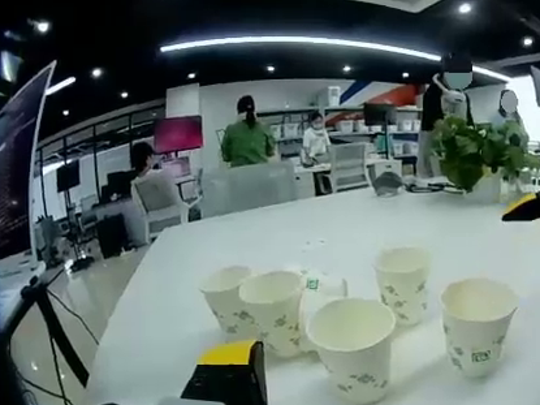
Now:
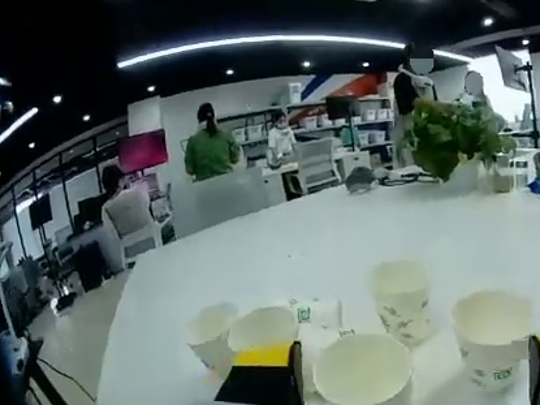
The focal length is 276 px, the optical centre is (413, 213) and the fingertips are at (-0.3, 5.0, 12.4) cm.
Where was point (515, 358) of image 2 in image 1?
[493, 340]
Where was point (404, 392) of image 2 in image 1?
[382, 347]
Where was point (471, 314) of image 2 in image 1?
[459, 296]
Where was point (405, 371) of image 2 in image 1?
[386, 328]
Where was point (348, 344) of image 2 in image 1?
[342, 304]
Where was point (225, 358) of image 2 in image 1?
[232, 311]
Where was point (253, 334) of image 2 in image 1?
[262, 290]
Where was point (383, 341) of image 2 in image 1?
[373, 304]
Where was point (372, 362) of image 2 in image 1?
[360, 318]
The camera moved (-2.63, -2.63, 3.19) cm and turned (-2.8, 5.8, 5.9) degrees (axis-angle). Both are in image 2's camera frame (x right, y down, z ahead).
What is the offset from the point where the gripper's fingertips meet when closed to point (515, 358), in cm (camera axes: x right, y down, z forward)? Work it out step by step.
Match in image 1: (493, 340)
Lens distortion: too large to triangulate
Depth by eye ≈ 18.9 cm
Right of the camera ≈ 8.3 cm
Down from the camera ≈ 11.7 cm
From the fingertips = (right, down, depth) - fingertips = (8.3, 11.7, 18.9) - (-0.3, 5.0, 12.4) = (8.6, 6.7, 6.5) cm
If I closed now, would that point be between the fingertips? no
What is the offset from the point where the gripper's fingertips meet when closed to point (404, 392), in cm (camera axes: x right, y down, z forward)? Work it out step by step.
Match in image 1: (382, 347)
Lens distortion: too large to triangulate
Depth by eye ≈ 15.7 cm
Right of the camera ≈ -0.6 cm
Down from the camera ≈ 12.0 cm
From the fingertips = (right, down, depth) - fingertips = (-0.6, 12.0, 15.7) - (-0.3, 5.0, 12.4) = (-0.3, 7.0, 3.3) cm
If I closed now, would that point be between the fingertips? no
